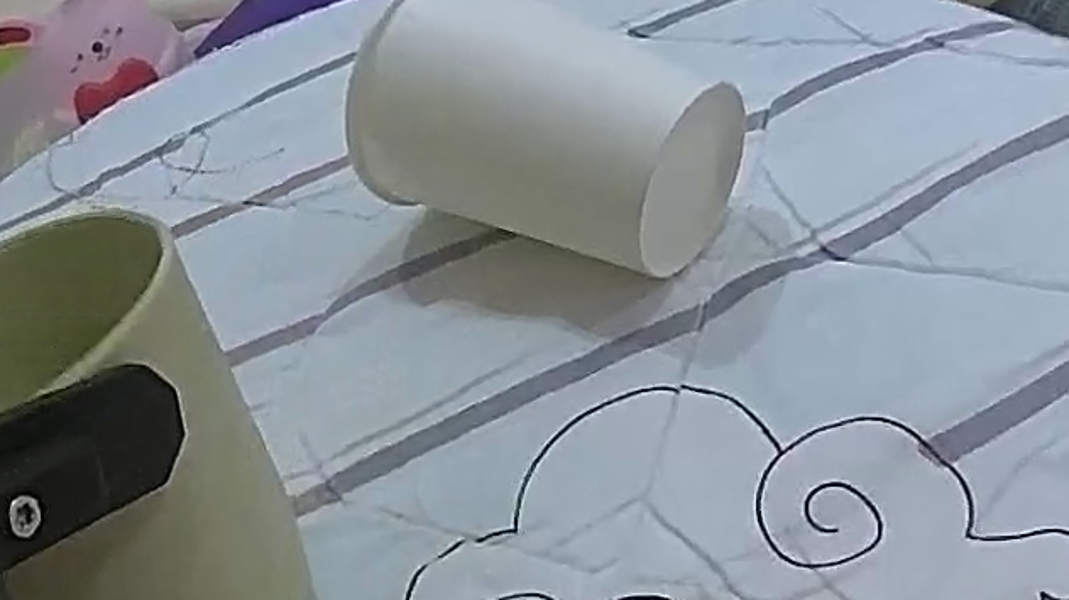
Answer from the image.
Hit the striped cloth at (1008, 367) sideways toward the nearest side edge of the frame. Which way is that, left or right?
A: left
B: right
Answer:
B
Looking through the camera, which side of the green cup at (88, 291) does the white paper cup at (520, 115) sit on, right or left?
A: right
B: left
Answer:
A
Which direction, right or left as seen in the image, should the white paper cup at (520, 115) be nudged to get it closer to the green cup at (88, 291)?
A: right
B: left
Answer:
B
Would the striped cloth at (1008, 367) get closer to the centre if the camera's view shifted left?
A: yes
B: no
Answer:
B
In pixel coordinates where y counts downward from the top row, which of the green cup at (88, 291) or the white paper cup at (520, 115) has the larger y value?
A: the white paper cup
B: the green cup
Answer:
B
